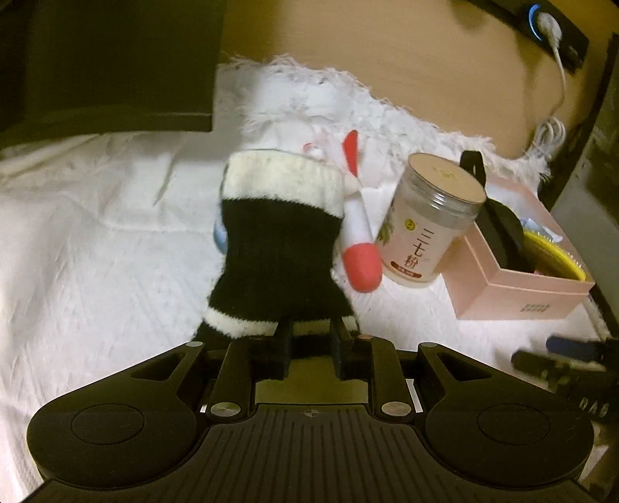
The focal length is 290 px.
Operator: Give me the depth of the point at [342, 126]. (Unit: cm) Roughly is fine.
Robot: ~30 cm
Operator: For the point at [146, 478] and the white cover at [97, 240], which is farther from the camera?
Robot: the white cover at [97, 240]
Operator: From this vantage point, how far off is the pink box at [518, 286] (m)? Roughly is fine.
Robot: ~0.20 m
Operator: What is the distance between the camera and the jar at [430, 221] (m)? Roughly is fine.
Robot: ~0.20 m
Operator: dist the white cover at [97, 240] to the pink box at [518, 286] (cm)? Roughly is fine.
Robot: ~38 cm
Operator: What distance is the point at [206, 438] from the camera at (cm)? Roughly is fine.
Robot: ~5 cm
